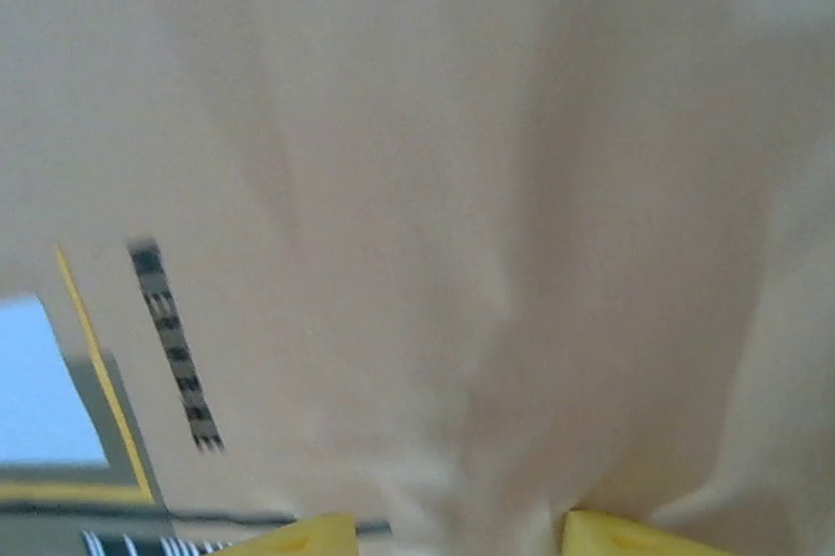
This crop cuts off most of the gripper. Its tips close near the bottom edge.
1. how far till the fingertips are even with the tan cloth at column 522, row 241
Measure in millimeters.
14 mm
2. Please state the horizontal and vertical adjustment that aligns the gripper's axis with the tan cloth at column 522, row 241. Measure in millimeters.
9 mm right; 46 mm up
